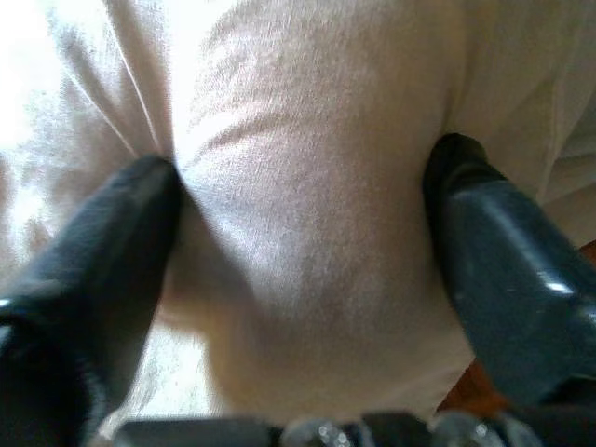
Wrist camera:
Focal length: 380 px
### how far between point [331, 352] and point [11, 180]
(in inches) Round it.
approx. 3 inches

### How far into the scene is the duvet at [308, 233], counting from the camera, in inches? Round it.
approx. 3 inches

### how far away is point [459, 120] from the camera in this shot
(in inches) Round it.
approx. 4 inches

### For this image, determine the depth of point [331, 352]. (in inches) Round it.
approx. 3 inches

### Point [304, 373] — depth, in inches? Round it.
approx. 3 inches

